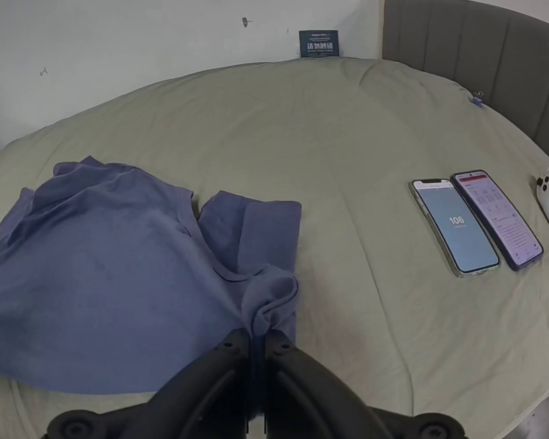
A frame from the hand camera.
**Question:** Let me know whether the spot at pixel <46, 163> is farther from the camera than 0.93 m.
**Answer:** No

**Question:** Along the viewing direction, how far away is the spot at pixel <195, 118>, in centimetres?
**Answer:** About 46.7 cm

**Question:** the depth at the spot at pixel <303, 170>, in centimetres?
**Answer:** About 31.9 cm

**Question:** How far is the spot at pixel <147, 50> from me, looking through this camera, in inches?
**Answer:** About 31.1 in

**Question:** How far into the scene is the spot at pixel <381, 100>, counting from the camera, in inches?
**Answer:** About 18.3 in

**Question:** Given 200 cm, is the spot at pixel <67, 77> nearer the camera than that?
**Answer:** Yes

